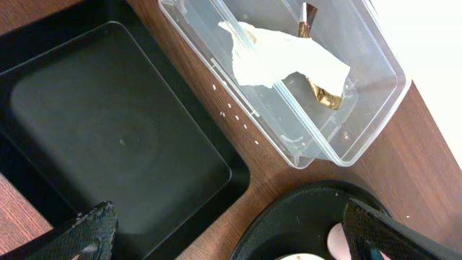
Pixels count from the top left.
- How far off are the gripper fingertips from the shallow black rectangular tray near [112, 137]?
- 22.6cm.
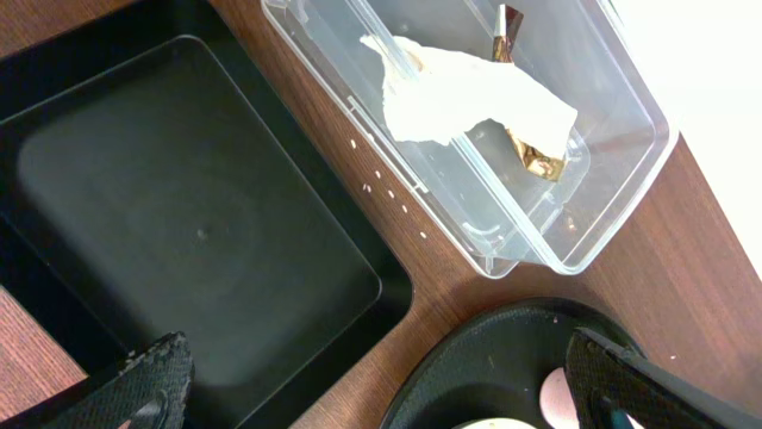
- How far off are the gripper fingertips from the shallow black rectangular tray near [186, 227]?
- 22.6cm.
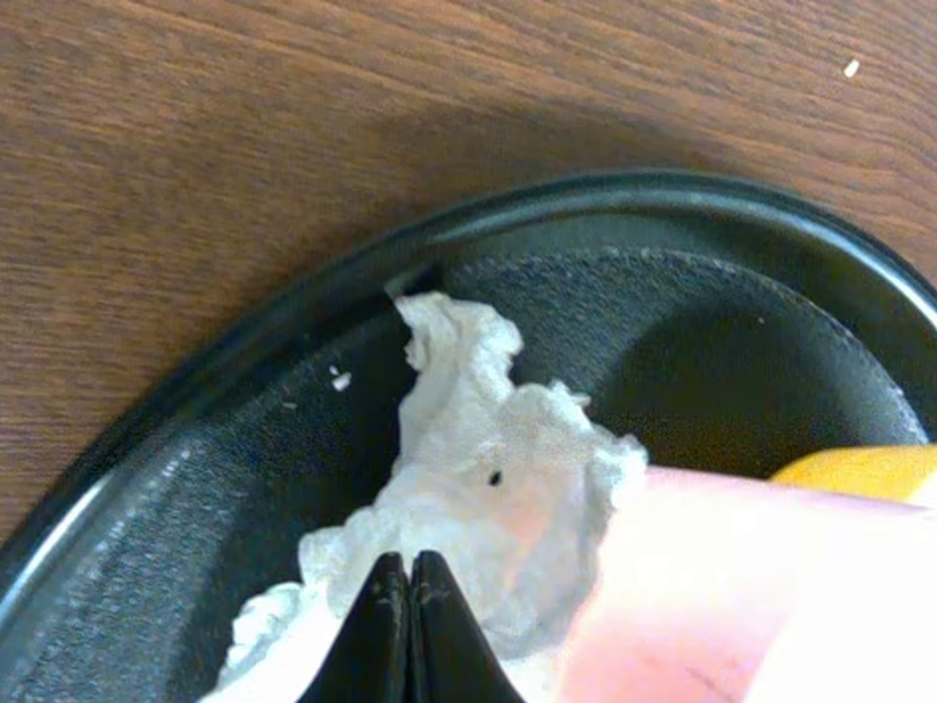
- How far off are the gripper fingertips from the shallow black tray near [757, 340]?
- 14.5cm.
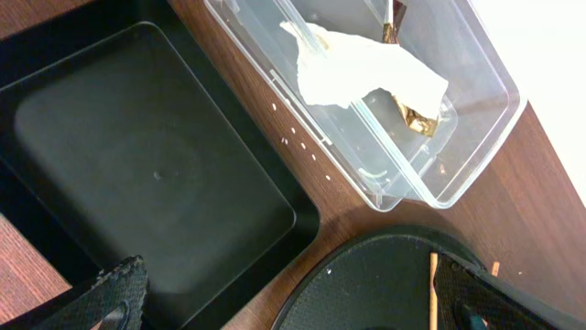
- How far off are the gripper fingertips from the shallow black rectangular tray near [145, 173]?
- 22.4cm.
